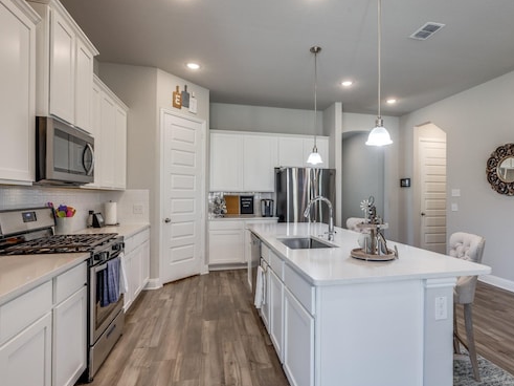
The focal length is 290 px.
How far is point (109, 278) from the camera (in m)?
2.18
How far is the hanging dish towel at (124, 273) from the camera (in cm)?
244.5
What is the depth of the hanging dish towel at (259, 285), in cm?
262.7
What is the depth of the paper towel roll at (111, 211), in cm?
351.4
